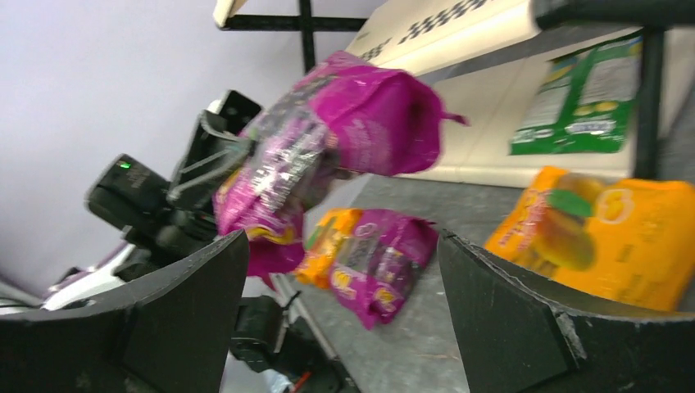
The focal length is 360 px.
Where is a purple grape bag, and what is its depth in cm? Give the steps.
Pixel: (382, 259)
Edge pixels: (351, 311), (408, 216)
Size in pixels = sqrt((408 - 351)^2 + (311 - 216)^2) = 111 px
Physical size ≈ 15.7 cm
Distance from the camera = focal length * physical size / size in pixels = 360 * 15.7 / 111 = 50.9 cm
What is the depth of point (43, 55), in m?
0.60
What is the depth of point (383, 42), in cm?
50.9
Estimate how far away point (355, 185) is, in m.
0.83
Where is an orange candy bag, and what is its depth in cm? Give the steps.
Pixel: (338, 221)
Edge pixels: (310, 283), (343, 208)
Size in pixels = sqrt((343 - 310)^2 + (283 - 208)^2) = 82 px
Physical size ≈ 14.1 cm
Distance from the camera = focal length * physical size / size in pixels = 360 * 14.1 / 82 = 61.9 cm
